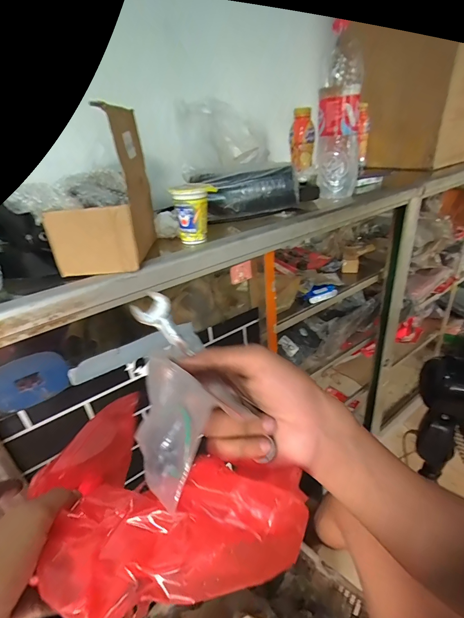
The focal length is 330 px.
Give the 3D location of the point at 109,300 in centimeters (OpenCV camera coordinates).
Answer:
(-16.2, -1.2, 43.4)

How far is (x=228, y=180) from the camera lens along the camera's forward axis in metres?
0.629

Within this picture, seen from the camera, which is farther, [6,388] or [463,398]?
[463,398]

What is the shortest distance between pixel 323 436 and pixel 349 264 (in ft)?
2.641

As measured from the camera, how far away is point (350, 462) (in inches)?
9.94

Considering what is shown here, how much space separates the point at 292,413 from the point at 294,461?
0.035 meters

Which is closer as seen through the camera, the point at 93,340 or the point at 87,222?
the point at 87,222

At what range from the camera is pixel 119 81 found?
29.44 inches

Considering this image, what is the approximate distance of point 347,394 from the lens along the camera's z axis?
152.1 centimetres

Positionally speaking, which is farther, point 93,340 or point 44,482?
point 93,340

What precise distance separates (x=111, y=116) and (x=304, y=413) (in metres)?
0.399

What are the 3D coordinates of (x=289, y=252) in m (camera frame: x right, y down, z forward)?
(0.183, -0.178, 1.034)

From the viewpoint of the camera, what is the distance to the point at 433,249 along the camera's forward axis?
37.70 inches

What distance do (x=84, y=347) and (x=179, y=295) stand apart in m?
0.205

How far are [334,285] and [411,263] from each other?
1.013 feet

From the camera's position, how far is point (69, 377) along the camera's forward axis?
462 mm

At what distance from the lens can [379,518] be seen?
0.871 feet

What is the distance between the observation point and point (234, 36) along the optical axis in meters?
1.071

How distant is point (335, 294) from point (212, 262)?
1.486 feet

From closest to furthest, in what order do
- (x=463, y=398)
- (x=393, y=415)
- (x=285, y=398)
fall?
1. (x=285, y=398)
2. (x=463, y=398)
3. (x=393, y=415)

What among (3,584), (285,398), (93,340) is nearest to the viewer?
(3,584)

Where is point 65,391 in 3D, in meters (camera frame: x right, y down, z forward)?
(-0.242, 0.121, 0.476)

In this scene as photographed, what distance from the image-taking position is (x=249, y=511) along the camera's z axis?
20.5 centimetres
